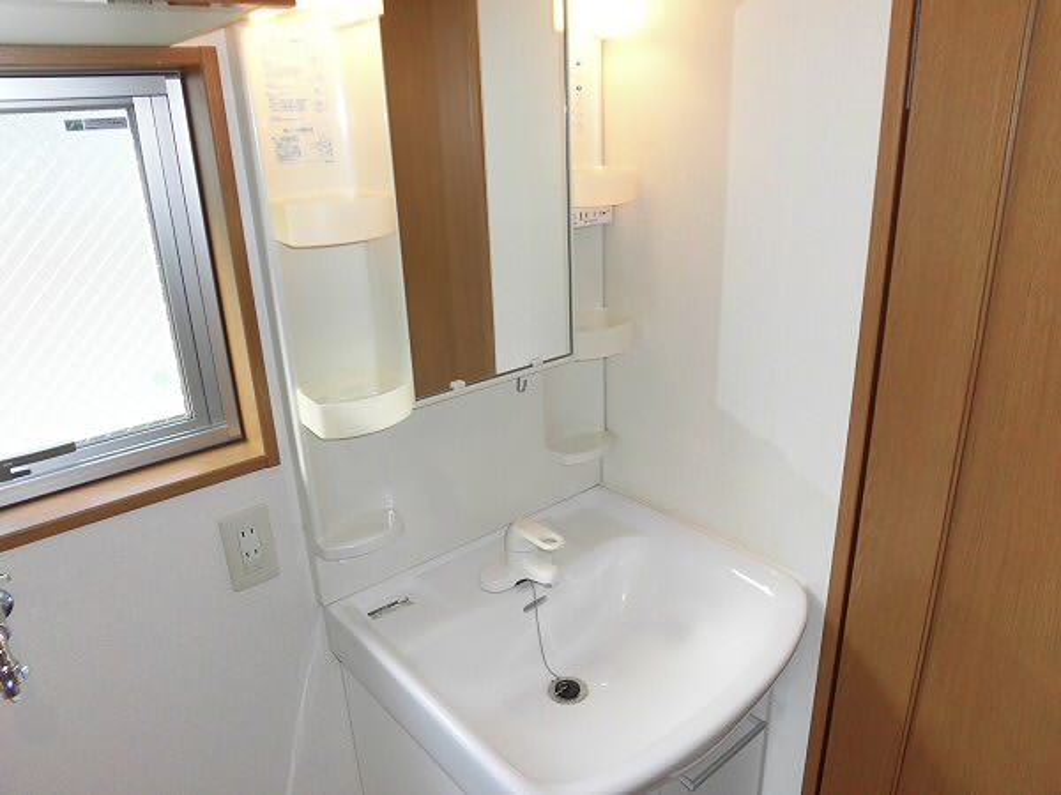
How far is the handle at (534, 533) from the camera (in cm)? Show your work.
Opposite edges: (512, 523), (563, 546)
Actual span ≈ 8.9 cm
Span in the image = sqrt((563 - 512)^2 + (546 - 523)^2) = 56 px
Focal length ≈ 730 px
Distance from the camera = focal length * actual span / span in the image = 730 * 8.9 / 56 = 116.0 cm
